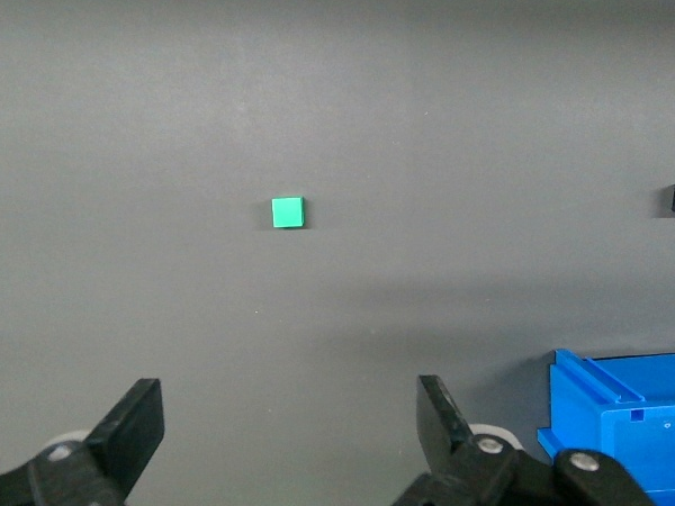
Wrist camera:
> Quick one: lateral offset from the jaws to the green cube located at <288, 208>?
The lateral move that lines the hand up with the green cube located at <288, 208> is 0.027m left.
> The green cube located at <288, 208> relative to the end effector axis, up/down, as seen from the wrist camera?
The up/down offset of the green cube located at <288, 208> from the tool axis, in the end effector's frame, is 0.069m up.
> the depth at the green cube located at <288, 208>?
The camera sees the green cube located at <288, 208> at a depth of 0.541m.
